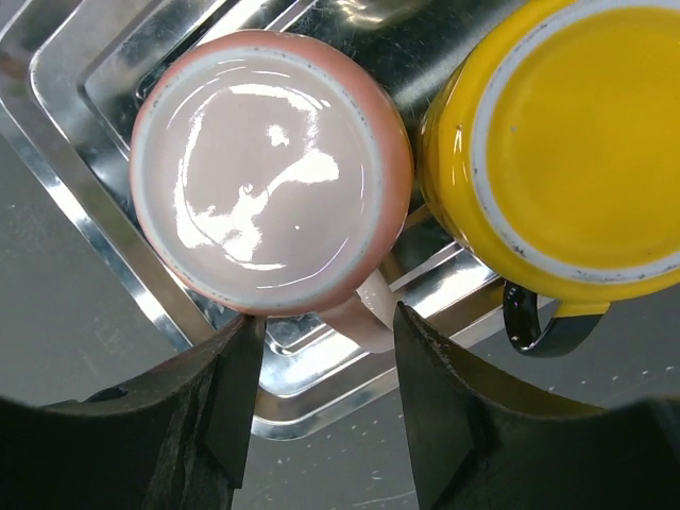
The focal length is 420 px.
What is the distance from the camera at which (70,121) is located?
21.0 centimetres

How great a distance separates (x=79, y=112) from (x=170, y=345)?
0.132 m

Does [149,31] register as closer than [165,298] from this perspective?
Yes

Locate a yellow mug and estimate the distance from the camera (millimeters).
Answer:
(579, 138), 101 millimeters

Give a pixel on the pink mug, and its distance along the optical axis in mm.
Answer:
(265, 171), 110 mm

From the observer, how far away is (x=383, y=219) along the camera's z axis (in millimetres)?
110

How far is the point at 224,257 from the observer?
4.63 inches

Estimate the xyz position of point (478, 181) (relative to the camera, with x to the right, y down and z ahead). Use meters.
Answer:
(0.035, -0.020, 0.105)

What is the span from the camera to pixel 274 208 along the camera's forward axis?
0.112 metres

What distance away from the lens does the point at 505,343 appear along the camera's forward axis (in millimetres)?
207

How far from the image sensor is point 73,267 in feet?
0.762

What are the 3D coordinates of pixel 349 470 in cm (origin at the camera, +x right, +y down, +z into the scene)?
(0.5, 12.2, 23.9)

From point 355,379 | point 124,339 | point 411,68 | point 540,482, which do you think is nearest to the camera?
point 540,482

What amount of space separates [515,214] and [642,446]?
0.078 metres

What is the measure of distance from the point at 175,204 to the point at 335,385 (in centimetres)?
14.1

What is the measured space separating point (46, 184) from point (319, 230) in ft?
0.584

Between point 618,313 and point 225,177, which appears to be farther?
point 618,313

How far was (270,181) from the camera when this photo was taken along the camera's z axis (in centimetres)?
11.0

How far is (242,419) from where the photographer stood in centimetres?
11.2
